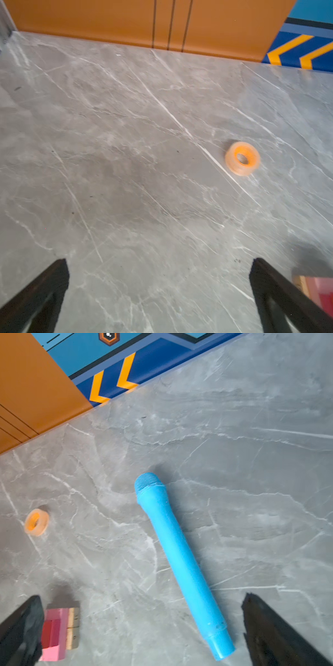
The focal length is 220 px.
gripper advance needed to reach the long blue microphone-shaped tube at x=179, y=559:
0.141m
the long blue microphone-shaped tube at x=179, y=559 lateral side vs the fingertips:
right
